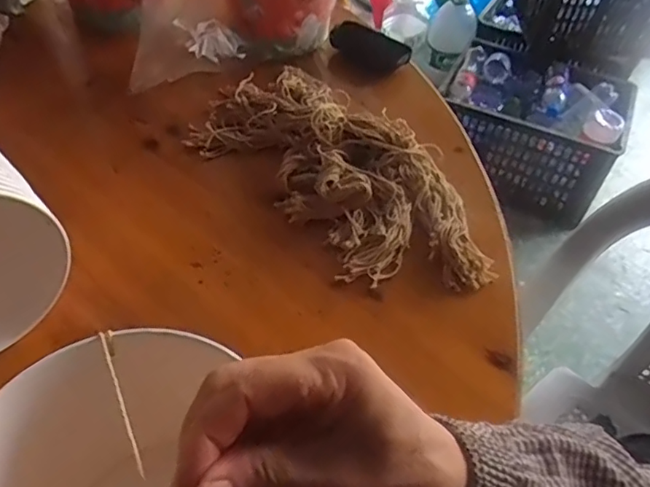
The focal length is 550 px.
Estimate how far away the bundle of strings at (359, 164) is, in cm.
56.8
